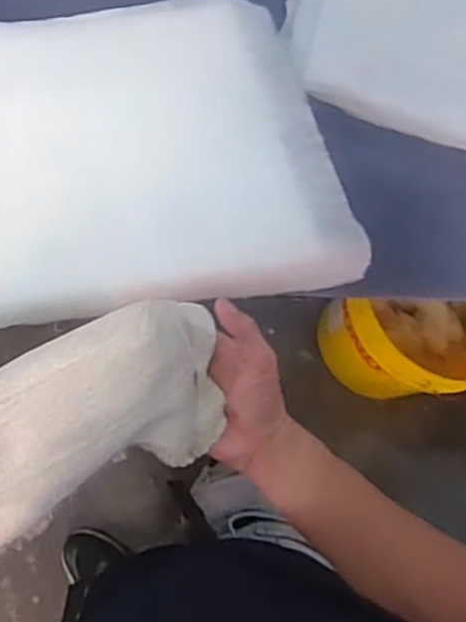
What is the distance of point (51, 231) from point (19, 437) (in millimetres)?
373

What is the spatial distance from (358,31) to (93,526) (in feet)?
3.57

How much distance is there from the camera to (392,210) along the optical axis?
3.182 ft

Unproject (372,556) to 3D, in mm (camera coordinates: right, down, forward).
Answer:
(89, 162, 503)

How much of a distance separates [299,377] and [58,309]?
0.93 m

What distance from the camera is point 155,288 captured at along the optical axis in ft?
2.69

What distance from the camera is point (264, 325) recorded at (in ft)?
5.19

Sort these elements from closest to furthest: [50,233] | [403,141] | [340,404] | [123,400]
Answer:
1. [123,400]
2. [50,233]
3. [403,141]
4. [340,404]

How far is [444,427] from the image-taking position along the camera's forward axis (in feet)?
5.55

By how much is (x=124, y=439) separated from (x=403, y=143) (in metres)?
0.65

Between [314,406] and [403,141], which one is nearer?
[403,141]

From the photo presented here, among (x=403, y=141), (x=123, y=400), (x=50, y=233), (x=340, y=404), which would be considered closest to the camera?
(x=123, y=400)

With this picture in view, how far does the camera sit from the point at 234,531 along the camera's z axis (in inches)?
26.96

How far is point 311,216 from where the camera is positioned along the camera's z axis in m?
0.83

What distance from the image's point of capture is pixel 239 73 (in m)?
0.84

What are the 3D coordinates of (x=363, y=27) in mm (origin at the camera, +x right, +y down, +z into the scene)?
(210, -454, 984)

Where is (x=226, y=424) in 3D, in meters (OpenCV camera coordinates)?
(-0.009, 0.086, 0.532)

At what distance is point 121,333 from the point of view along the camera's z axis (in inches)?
18.77

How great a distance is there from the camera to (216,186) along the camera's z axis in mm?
834

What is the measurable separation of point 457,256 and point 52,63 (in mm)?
665

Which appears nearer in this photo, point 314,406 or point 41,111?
point 41,111

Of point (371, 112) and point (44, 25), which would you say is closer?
point (44, 25)

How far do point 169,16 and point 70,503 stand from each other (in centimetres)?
99.9
